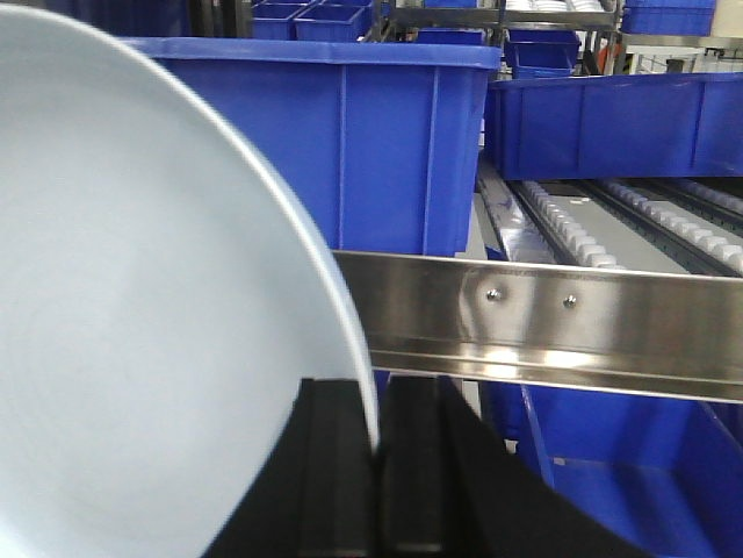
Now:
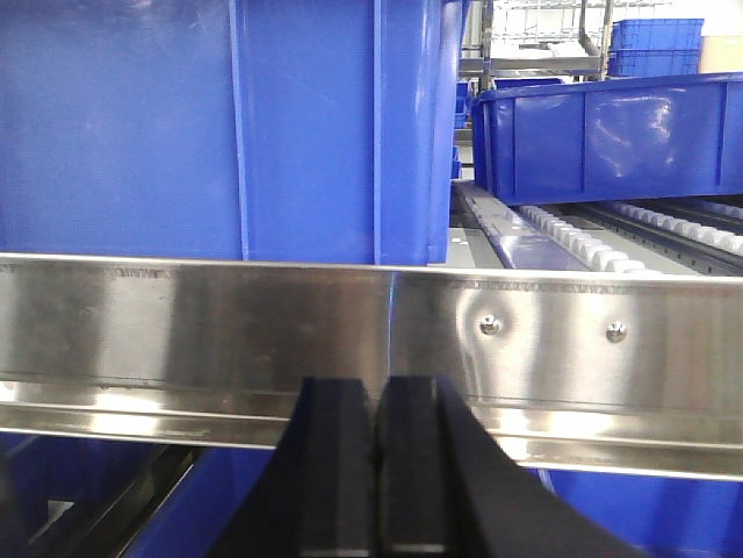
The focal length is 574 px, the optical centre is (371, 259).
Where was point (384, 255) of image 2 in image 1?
[429, 247]
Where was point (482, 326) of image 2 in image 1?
[487, 296]
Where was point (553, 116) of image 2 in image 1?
[556, 104]
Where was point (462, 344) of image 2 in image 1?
[473, 307]
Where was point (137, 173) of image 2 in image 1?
hidden
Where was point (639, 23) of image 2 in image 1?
out of view
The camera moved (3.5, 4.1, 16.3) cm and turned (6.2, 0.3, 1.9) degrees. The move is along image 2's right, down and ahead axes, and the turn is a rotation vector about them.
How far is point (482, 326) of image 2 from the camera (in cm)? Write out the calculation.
Same point in image 1: (487, 296)
Lens distortion: small
With the camera's turn undone = (487, 296) rotated by (-6.2, -0.3, -1.9) degrees = (488, 355)
Parallax in y = 355 − 326 = 29 px
Pixels from centre = 355 − 259 = 96 px
Depth = (focal length × move down − pixels from centre × move ahead) ÷ parallax = (574 × 4.1 − 96 × 16.3) ÷ 29 = (2353.4 − 1564.8) ÷ 29 = 788.6 ÷ 29 = 27.2 cm
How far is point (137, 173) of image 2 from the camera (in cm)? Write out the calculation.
Same point in image 1: hidden, so can't triangulate
Estimated depth ≈ 28.9 cm
